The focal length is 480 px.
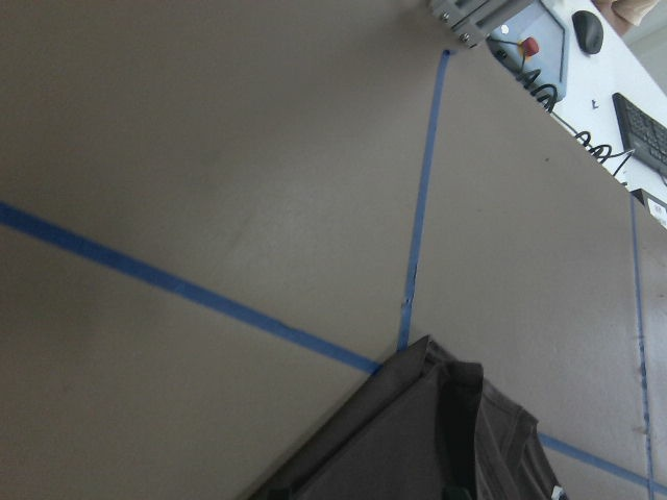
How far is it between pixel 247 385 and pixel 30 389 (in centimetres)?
10.7

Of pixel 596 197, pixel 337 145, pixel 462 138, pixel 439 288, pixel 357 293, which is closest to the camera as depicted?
pixel 357 293

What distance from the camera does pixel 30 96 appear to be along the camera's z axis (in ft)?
0.808

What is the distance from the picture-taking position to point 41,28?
0.258 m

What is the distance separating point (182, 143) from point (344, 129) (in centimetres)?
13.6

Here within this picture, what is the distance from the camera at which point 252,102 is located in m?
0.331

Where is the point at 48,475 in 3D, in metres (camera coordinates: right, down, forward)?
(-0.125, 0.097, 0.211)

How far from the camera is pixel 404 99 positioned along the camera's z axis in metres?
0.437

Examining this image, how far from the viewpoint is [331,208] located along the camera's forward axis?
35.0 cm

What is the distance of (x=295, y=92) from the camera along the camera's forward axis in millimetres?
357

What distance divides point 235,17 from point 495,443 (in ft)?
1.248

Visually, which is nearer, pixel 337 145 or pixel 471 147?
pixel 337 145

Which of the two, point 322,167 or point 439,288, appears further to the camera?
point 439,288

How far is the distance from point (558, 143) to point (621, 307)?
0.219 meters

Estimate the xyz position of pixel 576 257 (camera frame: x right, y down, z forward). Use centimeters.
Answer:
(28.1, 0.6, 56.0)

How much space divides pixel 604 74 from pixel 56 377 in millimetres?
1221

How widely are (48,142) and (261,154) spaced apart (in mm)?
125

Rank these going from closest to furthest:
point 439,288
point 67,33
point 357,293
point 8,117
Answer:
1. point 8,117
2. point 67,33
3. point 357,293
4. point 439,288

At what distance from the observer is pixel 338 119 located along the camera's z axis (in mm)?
378

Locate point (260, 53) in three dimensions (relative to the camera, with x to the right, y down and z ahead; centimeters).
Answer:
(-5.3, -14.3, 34.7)

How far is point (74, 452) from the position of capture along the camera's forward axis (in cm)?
21.9

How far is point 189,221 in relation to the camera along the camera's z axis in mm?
280

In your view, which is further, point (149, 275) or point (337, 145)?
point (337, 145)
